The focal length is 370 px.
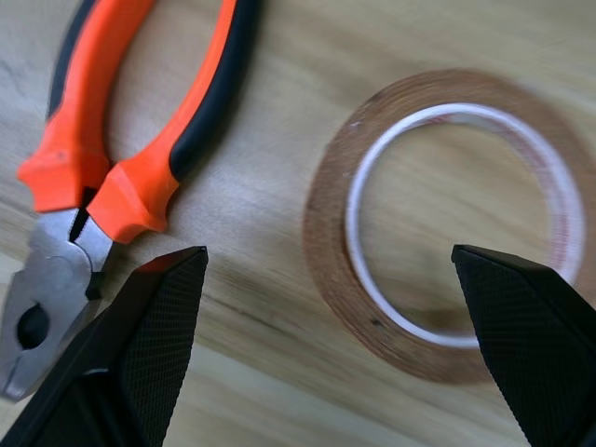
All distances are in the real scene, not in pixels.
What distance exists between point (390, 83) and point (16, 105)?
0.129m

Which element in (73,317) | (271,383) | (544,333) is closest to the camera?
(544,333)

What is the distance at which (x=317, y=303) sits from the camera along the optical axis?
0.127 meters

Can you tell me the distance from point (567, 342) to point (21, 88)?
0.163m

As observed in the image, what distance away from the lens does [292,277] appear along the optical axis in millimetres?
127

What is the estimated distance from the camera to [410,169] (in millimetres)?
133

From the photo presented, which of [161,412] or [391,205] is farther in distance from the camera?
[391,205]

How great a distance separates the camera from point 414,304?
0.426 feet

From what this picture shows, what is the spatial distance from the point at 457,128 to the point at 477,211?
0.104 feet

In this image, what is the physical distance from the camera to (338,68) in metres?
0.132

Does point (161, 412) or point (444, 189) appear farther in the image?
point (444, 189)

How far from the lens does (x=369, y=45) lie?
13.4 cm

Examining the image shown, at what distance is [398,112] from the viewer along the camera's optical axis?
13.1 cm

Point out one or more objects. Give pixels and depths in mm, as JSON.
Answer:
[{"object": "tape", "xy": [447, 224], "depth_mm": 133}]

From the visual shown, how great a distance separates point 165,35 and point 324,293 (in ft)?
0.341

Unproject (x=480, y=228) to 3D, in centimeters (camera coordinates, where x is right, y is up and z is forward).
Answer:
(6.8, -0.2, 13.4)

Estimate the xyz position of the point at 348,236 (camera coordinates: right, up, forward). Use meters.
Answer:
(0.019, -0.004, 0.127)

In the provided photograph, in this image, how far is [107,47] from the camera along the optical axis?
0.113m
